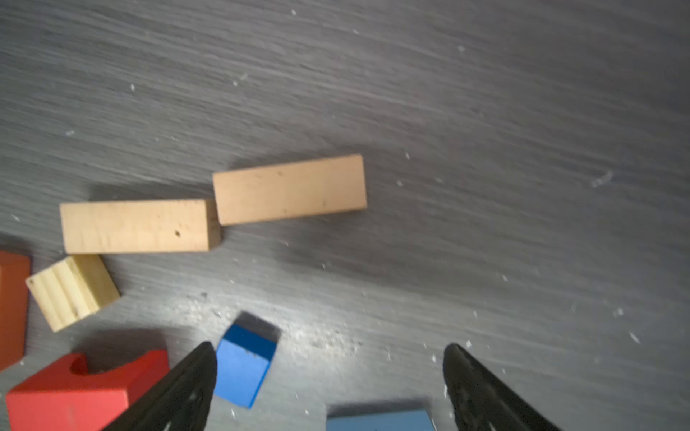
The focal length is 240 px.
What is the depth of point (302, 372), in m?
0.143
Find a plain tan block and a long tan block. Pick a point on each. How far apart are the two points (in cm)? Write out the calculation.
Plain tan block: at (73, 288), depth ≈ 13.0 cm
Long tan block: at (312, 187), depth ≈ 11.7 cm
Gap across the image ≈ 13.9 cm
Depth gap = 13.0 − 11.7 = 1.3 cm
Distance = √(gap across the image² + depth gap²) = √(13.9² + 1.3²) = 14.0 cm
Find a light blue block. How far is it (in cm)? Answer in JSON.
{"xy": [245, 351], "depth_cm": 12.7}
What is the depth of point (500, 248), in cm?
13.1
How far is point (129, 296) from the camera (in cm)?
14.3
